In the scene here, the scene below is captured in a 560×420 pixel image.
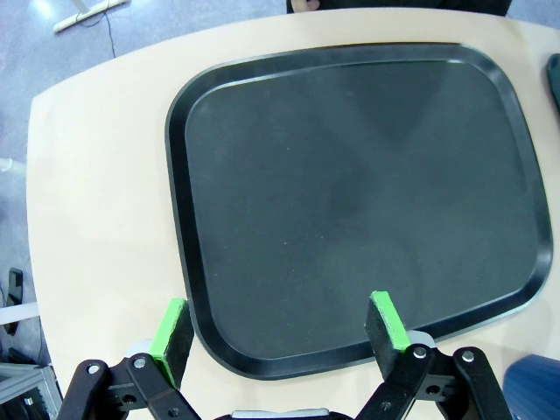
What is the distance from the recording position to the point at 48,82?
4.076ft

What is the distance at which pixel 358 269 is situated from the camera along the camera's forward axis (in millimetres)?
245

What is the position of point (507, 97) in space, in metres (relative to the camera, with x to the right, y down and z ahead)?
(0.237, -0.123, 0.253)

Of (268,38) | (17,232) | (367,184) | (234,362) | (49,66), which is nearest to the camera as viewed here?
(234,362)

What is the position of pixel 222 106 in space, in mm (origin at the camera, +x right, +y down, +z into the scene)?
(-49, -95, 263)

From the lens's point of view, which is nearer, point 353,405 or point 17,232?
point 353,405

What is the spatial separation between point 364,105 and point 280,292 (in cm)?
17.4

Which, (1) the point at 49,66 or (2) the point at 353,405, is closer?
(2) the point at 353,405

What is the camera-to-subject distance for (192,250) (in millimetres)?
244

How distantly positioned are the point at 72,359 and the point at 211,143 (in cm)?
25.4

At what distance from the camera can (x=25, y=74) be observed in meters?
1.266

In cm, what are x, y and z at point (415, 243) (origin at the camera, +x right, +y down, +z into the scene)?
(11.3, 2.3, 24.6)

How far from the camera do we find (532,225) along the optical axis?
0.800ft

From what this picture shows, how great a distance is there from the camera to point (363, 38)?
27.2 cm

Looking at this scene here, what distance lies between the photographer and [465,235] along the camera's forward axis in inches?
9.65

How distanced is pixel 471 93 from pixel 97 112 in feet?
1.232

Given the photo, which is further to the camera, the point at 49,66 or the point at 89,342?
the point at 49,66

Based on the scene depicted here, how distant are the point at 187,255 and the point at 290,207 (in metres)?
0.089

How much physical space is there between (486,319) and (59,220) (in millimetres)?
409

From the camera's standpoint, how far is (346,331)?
0.240 meters

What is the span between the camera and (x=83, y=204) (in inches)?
10.31

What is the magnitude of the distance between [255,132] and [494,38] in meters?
0.309

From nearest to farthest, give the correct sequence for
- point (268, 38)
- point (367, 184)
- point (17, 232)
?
point (367, 184), point (268, 38), point (17, 232)
